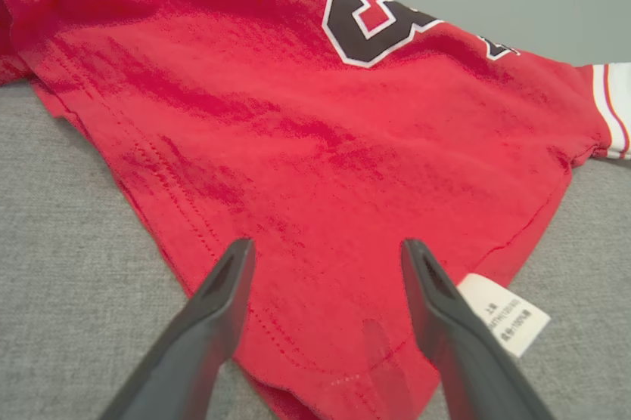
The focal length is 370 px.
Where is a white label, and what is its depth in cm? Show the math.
Location: (509, 314)
Endpoints: (462, 281), (534, 338)
Size in pixels = √((534 - 462)² + (338 - 281)²) = 92 px
Actual size ≈ 3.0 cm
Depth = focal length · actual size / size in pixels = 370 · 3.0 / 92 = 12.1 cm
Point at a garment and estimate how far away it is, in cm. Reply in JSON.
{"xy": [304, 119], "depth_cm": 17.4}
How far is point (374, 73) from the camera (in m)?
0.21
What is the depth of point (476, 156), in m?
0.20
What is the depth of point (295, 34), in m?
0.20
